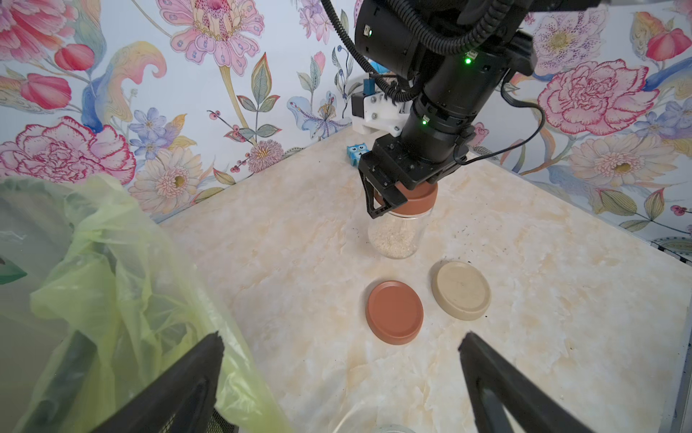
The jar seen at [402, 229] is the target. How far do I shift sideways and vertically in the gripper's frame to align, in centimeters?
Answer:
8.1 right, 8.2 down
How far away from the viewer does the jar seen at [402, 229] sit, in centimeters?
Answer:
33.0
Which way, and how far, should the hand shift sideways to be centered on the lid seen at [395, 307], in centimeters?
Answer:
7.7 right
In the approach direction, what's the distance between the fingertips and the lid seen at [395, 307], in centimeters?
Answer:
19.4
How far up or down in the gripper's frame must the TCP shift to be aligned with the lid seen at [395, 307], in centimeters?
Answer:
18.9 down
